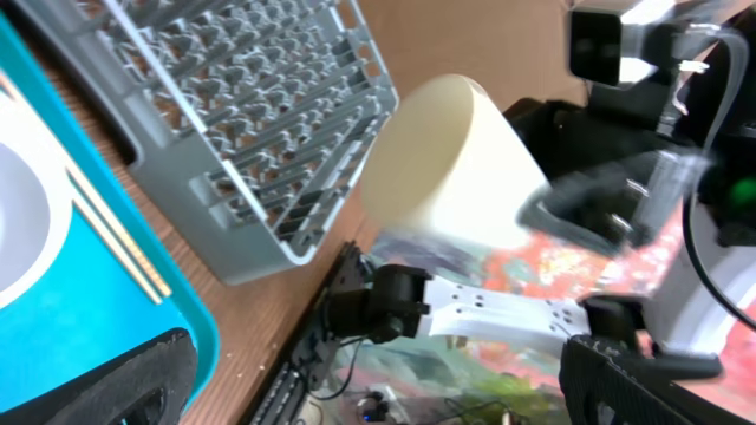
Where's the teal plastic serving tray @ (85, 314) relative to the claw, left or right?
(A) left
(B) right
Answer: (A)
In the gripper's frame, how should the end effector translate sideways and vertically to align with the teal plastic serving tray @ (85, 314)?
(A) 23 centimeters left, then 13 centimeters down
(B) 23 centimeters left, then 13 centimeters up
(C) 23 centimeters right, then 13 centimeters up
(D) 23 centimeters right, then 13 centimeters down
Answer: (A)
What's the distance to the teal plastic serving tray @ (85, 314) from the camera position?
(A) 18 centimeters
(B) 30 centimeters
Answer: (B)
